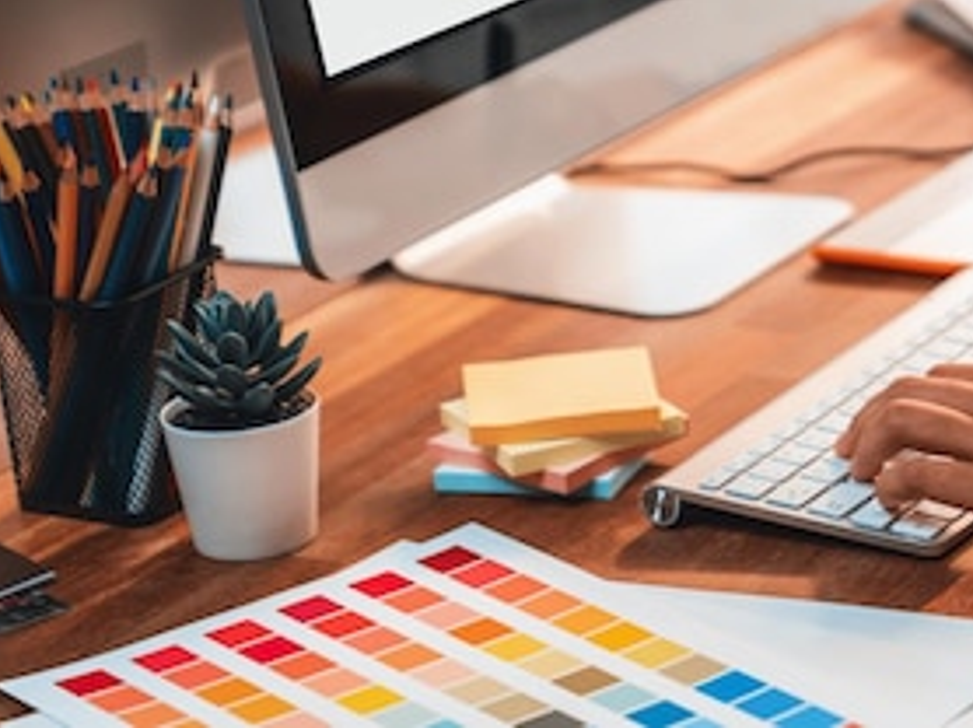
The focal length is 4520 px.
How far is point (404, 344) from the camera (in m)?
1.983
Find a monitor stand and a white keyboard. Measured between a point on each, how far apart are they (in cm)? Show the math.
Monitor stand: pixel (621, 243), depth ≈ 209.1 cm
White keyboard: pixel (922, 341), depth ≈ 192.6 cm
Offset across the image ≈ 15.3 cm
Depth offset = 209.1 − 192.6 = 16.5 cm
Distance = √(offset across the image² + depth offset²) = √(15.3² + 16.5²) = 22.5 cm
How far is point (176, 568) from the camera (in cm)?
176.7
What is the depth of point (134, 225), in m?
1.765
